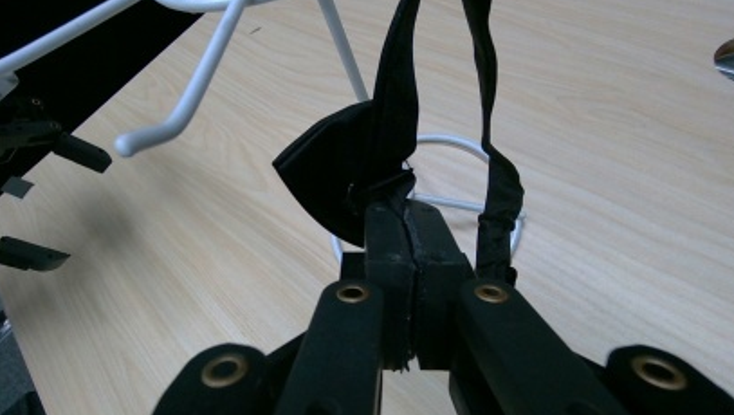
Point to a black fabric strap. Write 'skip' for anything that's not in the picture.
[390, 145]
